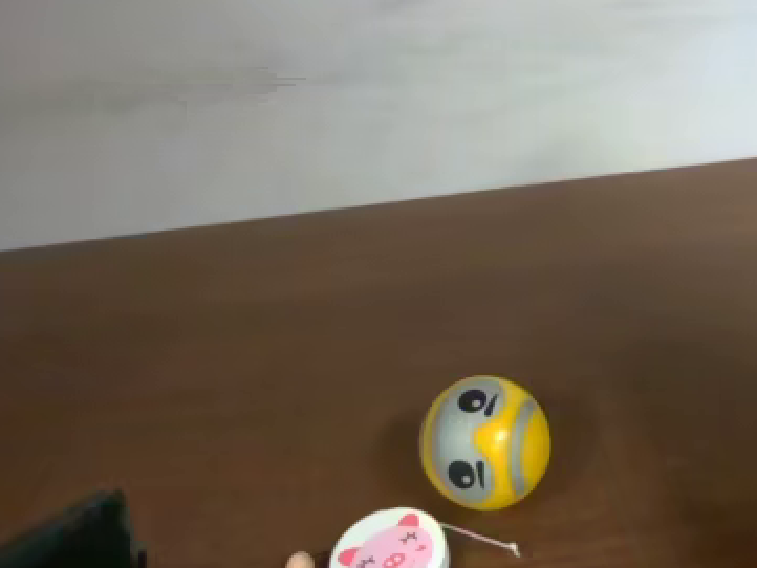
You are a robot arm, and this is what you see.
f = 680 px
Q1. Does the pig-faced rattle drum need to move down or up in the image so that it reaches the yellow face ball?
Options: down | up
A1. up

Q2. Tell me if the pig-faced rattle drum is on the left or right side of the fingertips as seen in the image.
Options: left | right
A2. left

